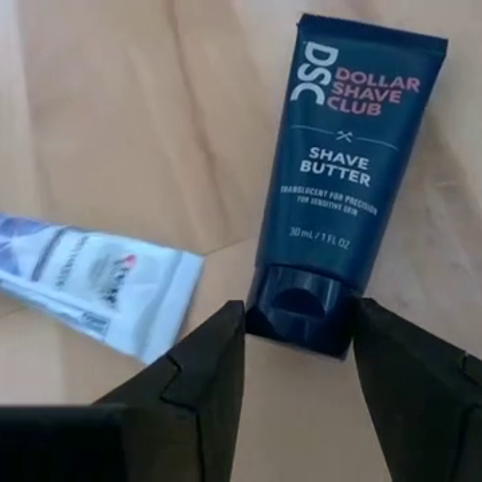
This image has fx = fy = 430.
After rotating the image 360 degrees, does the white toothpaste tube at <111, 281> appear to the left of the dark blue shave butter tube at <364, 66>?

yes

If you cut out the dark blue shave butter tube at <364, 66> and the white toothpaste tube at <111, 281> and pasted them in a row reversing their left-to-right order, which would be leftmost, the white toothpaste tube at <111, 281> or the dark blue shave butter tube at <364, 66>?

the dark blue shave butter tube

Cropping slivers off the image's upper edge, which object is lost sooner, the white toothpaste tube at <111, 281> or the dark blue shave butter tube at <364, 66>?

the dark blue shave butter tube

